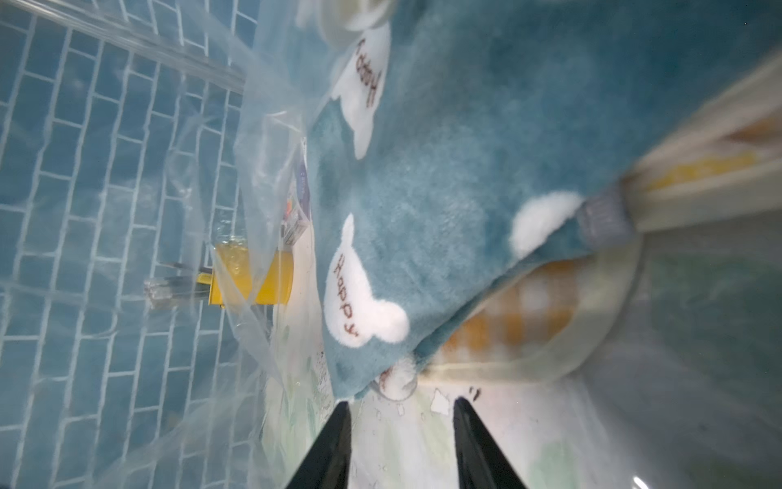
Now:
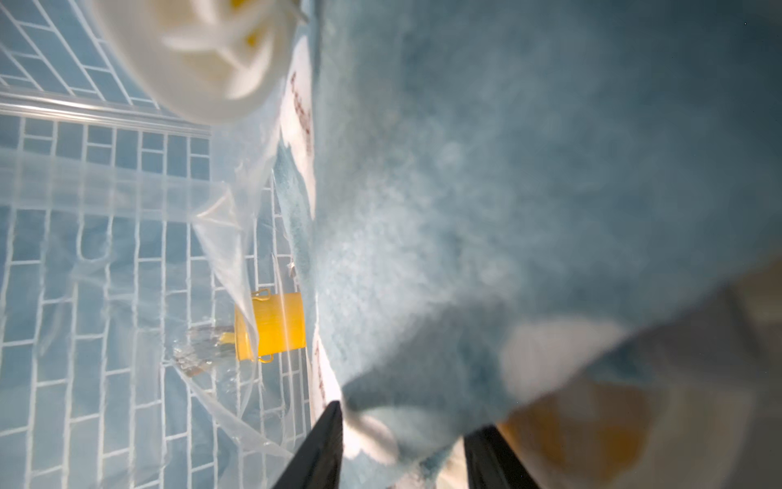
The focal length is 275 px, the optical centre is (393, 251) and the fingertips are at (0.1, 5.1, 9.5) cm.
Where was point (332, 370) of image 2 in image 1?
[363, 270]
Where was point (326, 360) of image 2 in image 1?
[357, 264]
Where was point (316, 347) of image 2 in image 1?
[338, 261]
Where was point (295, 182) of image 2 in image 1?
[335, 131]
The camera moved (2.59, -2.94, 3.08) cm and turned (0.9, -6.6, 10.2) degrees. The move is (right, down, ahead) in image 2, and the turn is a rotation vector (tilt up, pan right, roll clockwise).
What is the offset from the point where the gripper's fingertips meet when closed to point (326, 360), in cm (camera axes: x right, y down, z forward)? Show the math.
Same point in image 1: (357, 264)
Lens distortion: small
Without the rotation = (357, 264) rotated by (-0.9, 6.6, -10.2) degrees = (392, 272)
Shift in y = 272 - 360 = -88 px
Pixels from centre = 272 - 251 = 21 px
Depth = (focal length * move down - pixels from centre * move ahead) / shift = (275 * (-2.94) - 21 * 3.08) / (-88) = (-808.5 - 64.68) / (-88) = -873.18 / (-88) = 9.9 cm
Right of the camera: about -2.4 cm
Down from the camera: about 3.7 cm
From the fingertips = (right, down, depth) - fingertips = (-2.4, 3.7, 9.9) - (0.1, 5.1, 9.5) = (-2.5, -1.4, 0.4) cm
Is that point where the fingertips would close? maybe
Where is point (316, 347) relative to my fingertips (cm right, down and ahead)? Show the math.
Same point in image 1: (338, 261)
Lens distortion: small
Without the rotation = (338, 261) rotated by (-0.9, 6.6, -10.2) degrees = (373, 272)
Shift in y = 272 - 347 = -75 px
Pixels from centre = 272 - 251 = 21 px
Depth = (focal length * move down - pixels from centre * move ahead) / shift = (275 * (-2.94) - 21 * 3.08) / (-75) = (-808.5 - 64.68) / (-75) = -873.18 / (-75) = 11.6 cm
Right of the camera: about -3.3 cm
Down from the camera: about 3.8 cm
From the fingertips = (right, down, depth) - fingertips = (-3.3, 3.8, 11.6) - (0.1, 5.1, 9.5) = (-3.4, -1.3, 2.1) cm
Is that point where the fingertips would close? no
